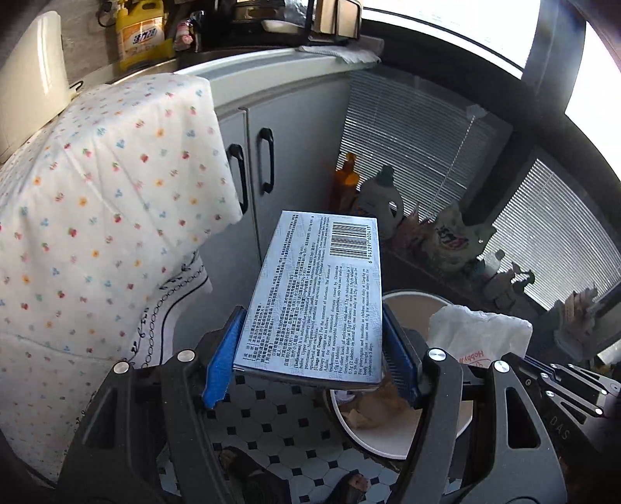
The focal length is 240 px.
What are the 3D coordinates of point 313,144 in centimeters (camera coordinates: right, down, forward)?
(0.6, -21.5, 45.9)

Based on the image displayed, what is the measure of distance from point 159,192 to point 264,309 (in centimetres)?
16.4

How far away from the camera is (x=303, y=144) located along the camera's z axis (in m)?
0.430

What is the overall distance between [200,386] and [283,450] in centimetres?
91.7

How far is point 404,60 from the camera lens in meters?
0.437

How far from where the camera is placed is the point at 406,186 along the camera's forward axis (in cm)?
70.5

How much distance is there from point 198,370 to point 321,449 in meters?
0.928

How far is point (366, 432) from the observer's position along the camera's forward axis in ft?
1.127

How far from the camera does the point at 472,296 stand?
68.0 centimetres

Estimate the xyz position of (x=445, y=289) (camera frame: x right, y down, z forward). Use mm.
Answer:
(465, 139, 715)

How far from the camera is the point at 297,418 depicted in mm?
733

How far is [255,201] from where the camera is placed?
397 millimetres

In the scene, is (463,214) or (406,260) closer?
(463,214)

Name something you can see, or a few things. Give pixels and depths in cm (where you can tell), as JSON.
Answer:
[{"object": "bag", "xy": [477, 333]}, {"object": "flat grey-blue medicine box", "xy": [318, 299], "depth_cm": 11.0}, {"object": "white round trash bin", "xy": [388, 440], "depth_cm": 27.4}, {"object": "dotted tablecloth", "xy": [96, 194]}]

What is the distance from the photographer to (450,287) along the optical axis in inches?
27.57

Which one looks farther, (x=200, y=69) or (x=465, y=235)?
(x=465, y=235)

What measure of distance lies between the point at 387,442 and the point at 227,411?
704 millimetres

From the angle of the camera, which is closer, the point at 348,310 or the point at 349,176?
the point at 348,310
